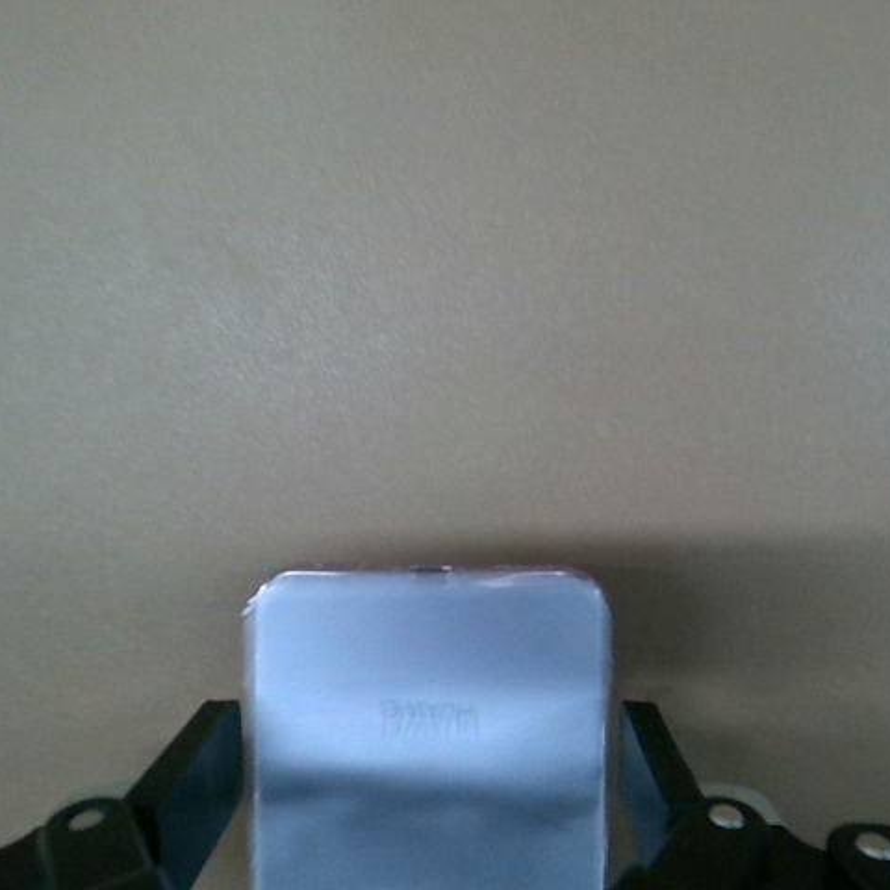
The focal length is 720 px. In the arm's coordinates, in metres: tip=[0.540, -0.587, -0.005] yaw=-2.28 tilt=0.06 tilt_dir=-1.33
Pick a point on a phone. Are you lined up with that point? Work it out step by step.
Phone: at (429, 703)
Spot straight below the gripper: (429, 724)
Gap right in the picture ≈ 0.001 m
Gap up in the picture ≈ 0.018 m
Picture right, in the arm's axes = (cos(yaw), sin(yaw)) = (cos(-2.28), sin(-2.28)) = (-0.651, -0.759)
Picture up, in the arm's axes = (-sin(yaw), cos(yaw)) = (0.759, -0.651)
Move = gap right · picture right + gap up · picture up = 0.001 · (-0.651, -0.759) + 0.018 · (0.759, -0.651) = (0.013, -0.012) m
New position = tip + move = (0.540, -0.587) + (0.013, -0.012) = (0.553, -0.599) m
Length of the move = √(0.013² + (-0.012)²) = 0.018 m
Lined up (within 0.02 m)? 0.018 < 0.02, so yes
